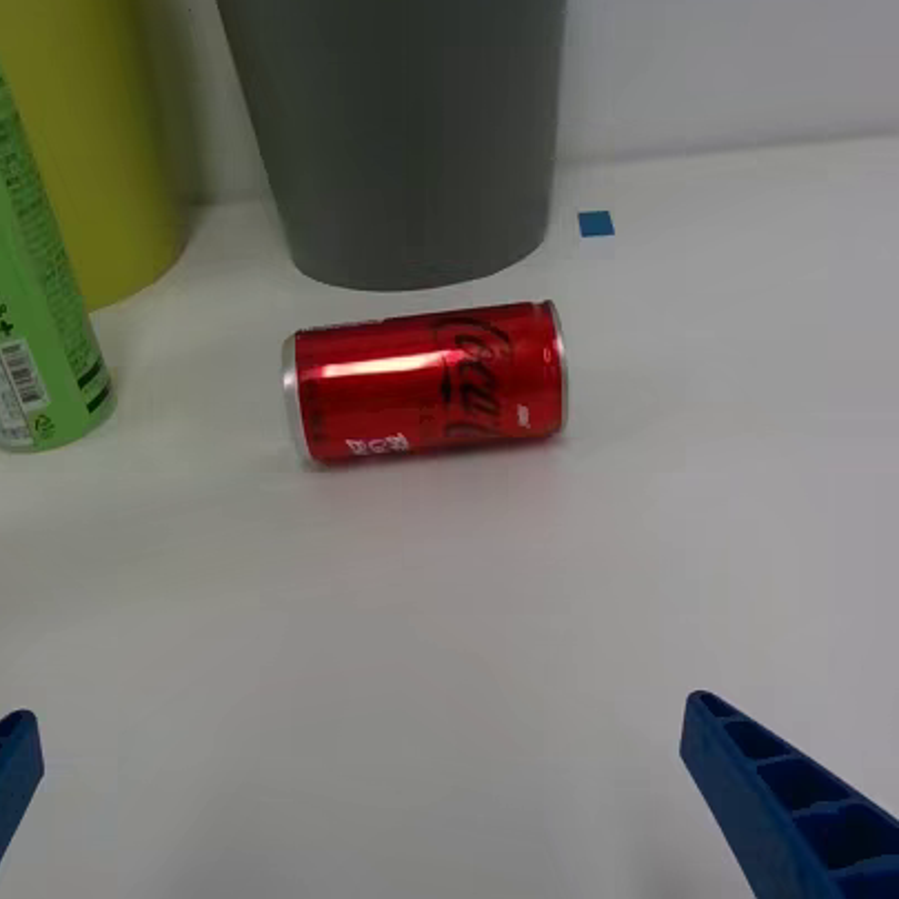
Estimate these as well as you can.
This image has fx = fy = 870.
the red can - width	0.055 m
length (the red can)	0.100 m
more remote of the light green bin near [47, 54] and the red can	the light green bin
lens-to-gray bin near [387, 32] distance	0.391 m
Euclidean the gray bin near [387, 32]–the red can near [425, 380]	0.180 m
